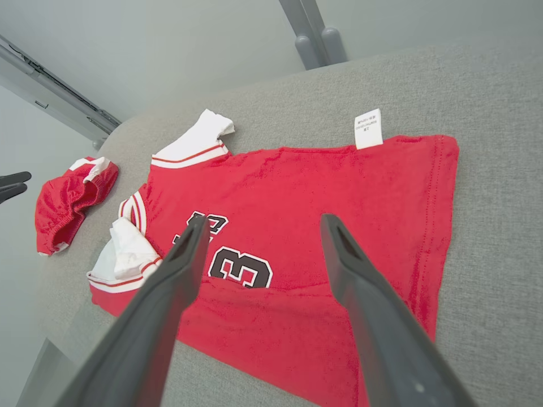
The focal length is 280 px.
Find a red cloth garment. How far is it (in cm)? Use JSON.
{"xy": [74, 191], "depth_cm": 54.6}
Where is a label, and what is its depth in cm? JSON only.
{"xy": [369, 134], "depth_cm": 26.1}
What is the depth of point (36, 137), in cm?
94.0
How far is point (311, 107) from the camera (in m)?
0.364
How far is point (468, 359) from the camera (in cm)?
18.4
